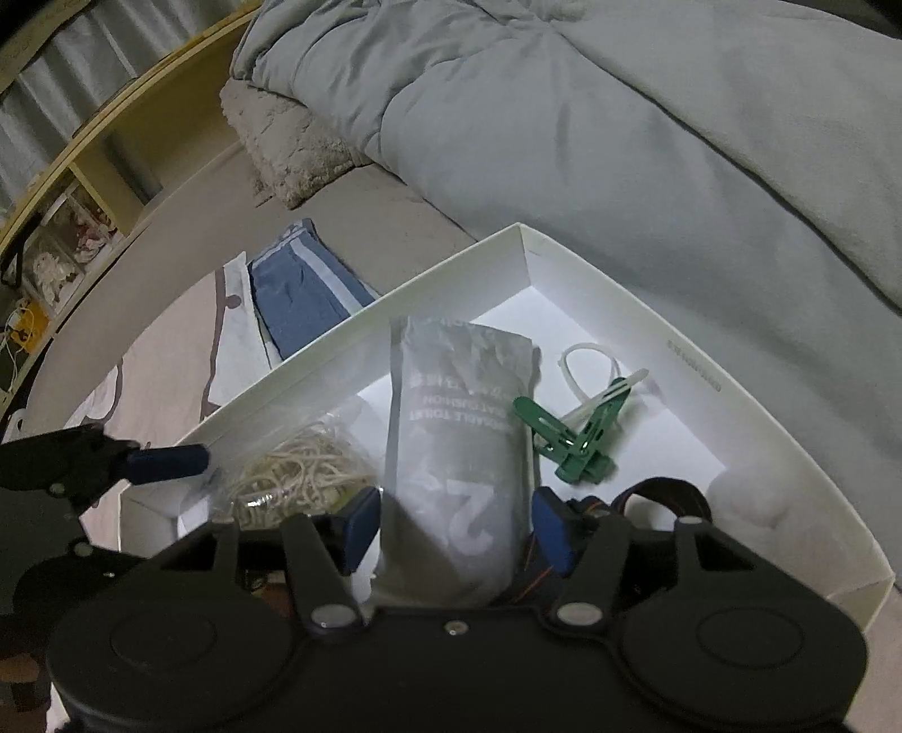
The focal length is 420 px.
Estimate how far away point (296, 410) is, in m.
0.24
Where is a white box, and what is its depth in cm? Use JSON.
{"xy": [693, 426], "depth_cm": 18.9}
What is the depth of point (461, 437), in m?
0.18
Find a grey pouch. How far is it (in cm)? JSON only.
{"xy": [455, 499], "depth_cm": 16.4}
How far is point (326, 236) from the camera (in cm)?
41.9
